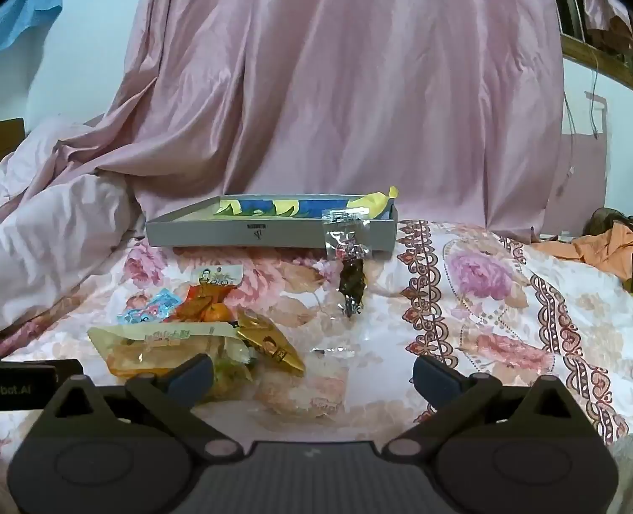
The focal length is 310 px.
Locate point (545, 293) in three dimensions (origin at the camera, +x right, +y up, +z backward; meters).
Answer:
(0.285, -0.039, -0.310)

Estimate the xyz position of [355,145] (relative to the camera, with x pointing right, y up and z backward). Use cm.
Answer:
(8.2, 23.9, -63.6)

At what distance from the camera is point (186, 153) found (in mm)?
538

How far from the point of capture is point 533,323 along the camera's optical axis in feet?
0.98

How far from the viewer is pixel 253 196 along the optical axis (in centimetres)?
61.9

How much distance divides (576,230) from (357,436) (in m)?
0.90

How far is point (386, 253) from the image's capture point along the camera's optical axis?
381mm

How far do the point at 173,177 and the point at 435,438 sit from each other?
633 millimetres

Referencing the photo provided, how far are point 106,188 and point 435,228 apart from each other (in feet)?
1.86

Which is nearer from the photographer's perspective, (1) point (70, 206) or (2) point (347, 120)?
(1) point (70, 206)

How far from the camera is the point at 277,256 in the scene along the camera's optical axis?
0.41 metres

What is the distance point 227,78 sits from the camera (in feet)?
1.90

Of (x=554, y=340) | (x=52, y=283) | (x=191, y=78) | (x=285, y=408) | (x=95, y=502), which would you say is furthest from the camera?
(x=191, y=78)

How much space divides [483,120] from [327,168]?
0.41 m

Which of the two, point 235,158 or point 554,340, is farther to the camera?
point 235,158

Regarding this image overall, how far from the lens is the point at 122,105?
0.52 m

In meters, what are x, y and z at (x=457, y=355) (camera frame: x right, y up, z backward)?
(0.145, -0.099, -0.284)

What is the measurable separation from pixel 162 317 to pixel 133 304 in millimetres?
72

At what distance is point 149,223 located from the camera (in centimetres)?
40.1

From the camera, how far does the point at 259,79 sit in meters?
0.56

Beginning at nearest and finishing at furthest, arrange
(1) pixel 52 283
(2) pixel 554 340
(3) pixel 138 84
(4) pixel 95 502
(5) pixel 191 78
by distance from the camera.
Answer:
(4) pixel 95 502 < (2) pixel 554 340 < (1) pixel 52 283 < (3) pixel 138 84 < (5) pixel 191 78

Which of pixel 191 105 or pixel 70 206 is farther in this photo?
pixel 191 105

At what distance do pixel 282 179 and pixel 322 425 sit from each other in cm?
57.8
